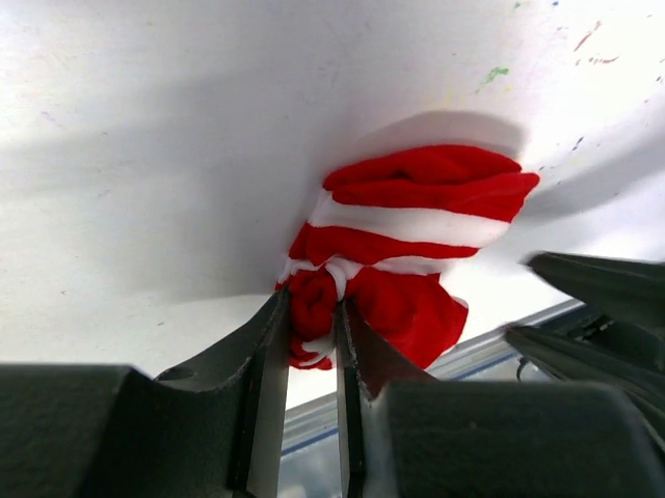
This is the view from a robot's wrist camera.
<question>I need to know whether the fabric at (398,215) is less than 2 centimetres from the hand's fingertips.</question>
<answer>no</answer>
